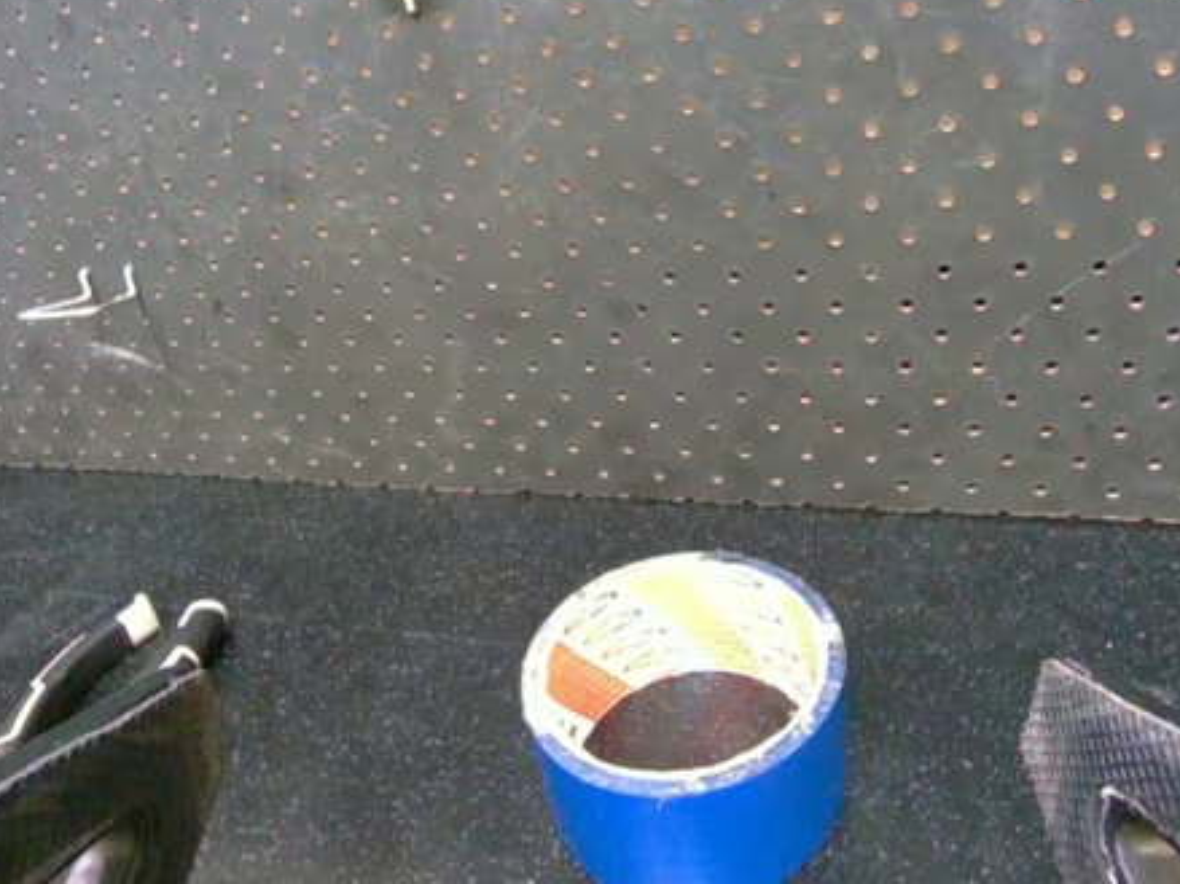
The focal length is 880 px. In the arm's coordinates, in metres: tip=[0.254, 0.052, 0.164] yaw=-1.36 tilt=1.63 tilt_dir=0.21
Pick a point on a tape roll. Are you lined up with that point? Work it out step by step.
Tape roll: pixel (686, 708)
Spot straight below the gripper: below the picture
Offset right in the picture ≈ -0.011 m
Offset up in the picture ≈ 0.127 m
Picture right, in the arm's axes = (cos(yaw), sin(yaw)) = (cos(-1.36), sin(-1.36)) = (0.209, -0.978)
Picture up, in the arm's axes = (-sin(yaw), cos(yaw)) = (0.978, 0.209)
Move = offset right × picture right + offset up × picture up = -0.011 × (0.209, -0.978) + 0.127 × (0.978, 0.209) = (0.122, 0.037) m
New position = tip + move = (0.254, 0.052) + (0.122, 0.037) = (0.376, 0.089) m
Length of the move = √(0.122² + 0.037²) = 0.127 m
Lined up (within 0.02 m)? 0.127 ≥ 0.02, so no
